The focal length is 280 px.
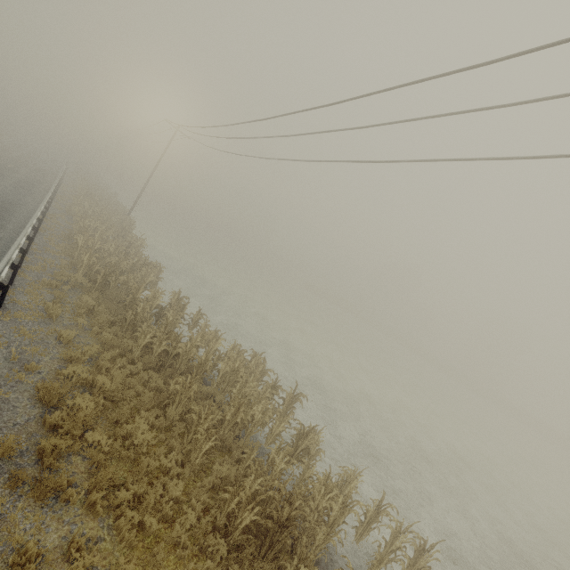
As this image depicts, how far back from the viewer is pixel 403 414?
22422mm

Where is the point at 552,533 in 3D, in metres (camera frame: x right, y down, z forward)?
(15.38, 14.25, 16.38)

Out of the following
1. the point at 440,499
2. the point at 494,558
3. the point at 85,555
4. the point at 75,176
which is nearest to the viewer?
the point at 85,555

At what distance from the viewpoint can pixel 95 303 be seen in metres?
13.0

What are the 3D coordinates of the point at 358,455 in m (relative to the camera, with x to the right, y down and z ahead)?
(3.49, 8.10, 13.53)

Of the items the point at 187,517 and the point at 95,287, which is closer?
the point at 187,517

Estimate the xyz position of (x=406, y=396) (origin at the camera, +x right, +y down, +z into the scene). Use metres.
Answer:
(12.02, 11.05, 28.19)

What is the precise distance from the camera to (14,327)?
9.37m

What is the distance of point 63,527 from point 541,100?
1209cm

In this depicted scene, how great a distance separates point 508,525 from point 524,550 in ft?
4.55

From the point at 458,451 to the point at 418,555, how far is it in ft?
52.6

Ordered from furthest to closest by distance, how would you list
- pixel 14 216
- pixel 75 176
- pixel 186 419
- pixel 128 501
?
pixel 75 176
pixel 14 216
pixel 186 419
pixel 128 501

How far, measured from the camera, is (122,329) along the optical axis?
12.3 m

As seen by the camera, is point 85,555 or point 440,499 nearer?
point 85,555

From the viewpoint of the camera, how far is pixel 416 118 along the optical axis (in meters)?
7.33

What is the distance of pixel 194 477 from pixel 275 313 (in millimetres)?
24339

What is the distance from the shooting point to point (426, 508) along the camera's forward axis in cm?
1235

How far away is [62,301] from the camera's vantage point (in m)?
12.2

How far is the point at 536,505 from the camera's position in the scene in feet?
62.4

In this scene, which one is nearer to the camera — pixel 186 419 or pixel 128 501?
pixel 128 501

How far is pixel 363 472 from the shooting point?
1251 centimetres
